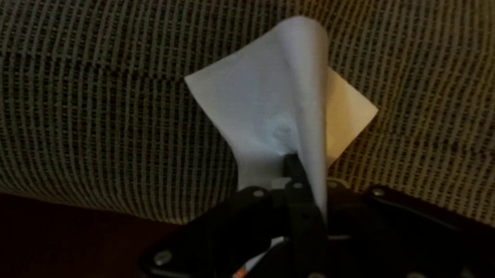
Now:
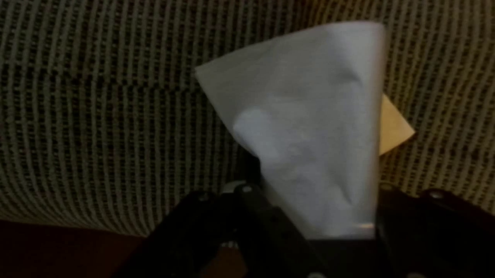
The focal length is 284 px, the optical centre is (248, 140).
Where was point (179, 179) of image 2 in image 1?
[197, 162]
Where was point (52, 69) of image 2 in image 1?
[96, 63]
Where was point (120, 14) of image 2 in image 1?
[153, 19]
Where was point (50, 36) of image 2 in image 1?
[95, 36]
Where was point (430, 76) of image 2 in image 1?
[415, 78]
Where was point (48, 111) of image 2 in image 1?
[90, 98]
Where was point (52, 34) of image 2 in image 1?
[97, 34]
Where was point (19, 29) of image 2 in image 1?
[71, 29]
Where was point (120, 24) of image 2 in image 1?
[154, 28]
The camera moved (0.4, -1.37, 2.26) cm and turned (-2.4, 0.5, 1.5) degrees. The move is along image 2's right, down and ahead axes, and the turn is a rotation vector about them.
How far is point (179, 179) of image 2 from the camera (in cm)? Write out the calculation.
In image 1: (197, 162)
Lens distortion: small
Corrected for the turn = (197, 162) rotated by (2.4, -0.5, -1.5) degrees = (195, 151)
Shift in y = 151 - 179 = -28 px
Pixels from centre = 151 - 140 = 11 px
Depth = (focal length * move down - pixels from centre * move ahead) / shift = (284 * (-1.37) - 11 * 2.26) / (-28) = (-389.08 - 24.86) / (-28) = -413.94 / (-28) = 14.8 cm
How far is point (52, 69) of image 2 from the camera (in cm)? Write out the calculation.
In image 1: (96, 63)
Lens distortion: small
Corrected for the turn = (96, 63) rotated by (2.4, -0.5, -1.5) degrees = (89, 54)
Shift in x = 89 - 52 = 37 px
Pixels from centre = 89 - 248 = -159 px
Depth = (focal length * move right - pixels from centre * move ahead) / shift = (284 * 0.4 - (-159) * 2.26) / 37 = (113.6 - (-359.34)) / 37 = 472.94 / 37 = 12.8 cm
